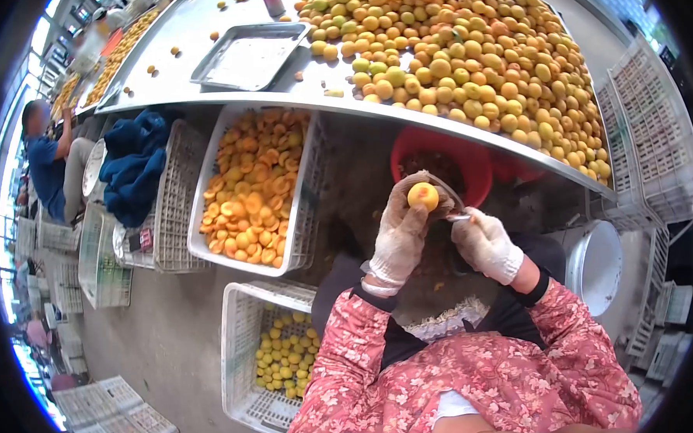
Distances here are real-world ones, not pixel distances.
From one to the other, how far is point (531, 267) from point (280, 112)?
2.541 feet

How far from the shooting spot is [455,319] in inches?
22.81

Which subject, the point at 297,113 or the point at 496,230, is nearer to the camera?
the point at 496,230

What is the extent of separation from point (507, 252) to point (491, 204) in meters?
0.671

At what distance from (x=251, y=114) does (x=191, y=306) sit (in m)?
0.818

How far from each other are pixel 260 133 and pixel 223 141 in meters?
0.135

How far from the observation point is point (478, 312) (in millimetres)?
562

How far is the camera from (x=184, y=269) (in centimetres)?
65.8

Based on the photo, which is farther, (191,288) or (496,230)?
(191,288)

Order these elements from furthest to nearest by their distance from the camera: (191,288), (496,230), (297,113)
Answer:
(191,288), (297,113), (496,230)

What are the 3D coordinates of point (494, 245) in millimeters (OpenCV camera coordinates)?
(185, 37, 255)

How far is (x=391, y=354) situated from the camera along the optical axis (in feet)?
1.383

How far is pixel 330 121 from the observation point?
83.7 centimetres

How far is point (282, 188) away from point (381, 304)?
42.3 centimetres

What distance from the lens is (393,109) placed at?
1.392 ft

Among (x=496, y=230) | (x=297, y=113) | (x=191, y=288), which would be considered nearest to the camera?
(x=496, y=230)

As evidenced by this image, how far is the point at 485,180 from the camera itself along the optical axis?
1.950ft

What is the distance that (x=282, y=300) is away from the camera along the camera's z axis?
57.1cm

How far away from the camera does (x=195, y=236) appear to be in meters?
0.628

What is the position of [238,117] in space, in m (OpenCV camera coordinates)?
(-0.372, -0.337, 0.705)

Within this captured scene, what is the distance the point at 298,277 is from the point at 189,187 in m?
0.518

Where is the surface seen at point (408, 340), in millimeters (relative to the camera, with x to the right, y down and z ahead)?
(135, 272, 459)
